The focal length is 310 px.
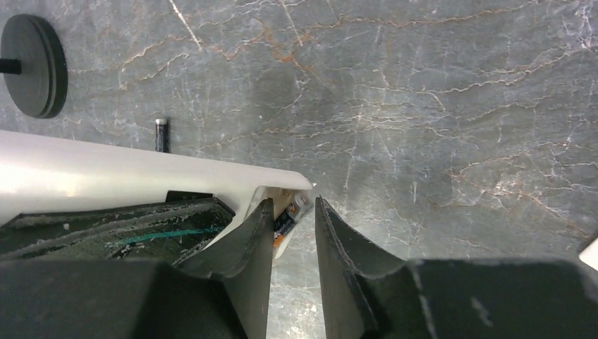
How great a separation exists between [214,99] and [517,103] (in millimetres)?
199

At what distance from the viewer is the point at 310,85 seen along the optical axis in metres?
0.200

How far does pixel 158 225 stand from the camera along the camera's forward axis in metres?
0.108

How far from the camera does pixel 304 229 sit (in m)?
0.222

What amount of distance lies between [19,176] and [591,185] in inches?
8.87

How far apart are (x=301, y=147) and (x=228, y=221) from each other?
99mm

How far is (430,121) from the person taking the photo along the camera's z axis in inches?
6.71

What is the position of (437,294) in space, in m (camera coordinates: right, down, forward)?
(0.015, 0.013, 0.032)

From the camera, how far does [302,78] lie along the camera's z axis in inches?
7.97

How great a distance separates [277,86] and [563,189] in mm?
172

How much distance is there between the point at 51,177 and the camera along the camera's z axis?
9.0 cm

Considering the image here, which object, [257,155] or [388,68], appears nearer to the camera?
[388,68]

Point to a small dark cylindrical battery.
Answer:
(162, 136)

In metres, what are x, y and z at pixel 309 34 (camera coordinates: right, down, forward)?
(0.008, -0.087, 0.195)

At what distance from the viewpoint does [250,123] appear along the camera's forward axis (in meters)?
0.228

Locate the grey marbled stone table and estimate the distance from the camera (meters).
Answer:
[458, 106], 0.163 meters

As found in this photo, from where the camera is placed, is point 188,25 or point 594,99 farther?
point 188,25

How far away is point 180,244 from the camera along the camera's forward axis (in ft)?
0.373

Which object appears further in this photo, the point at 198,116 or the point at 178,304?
the point at 198,116
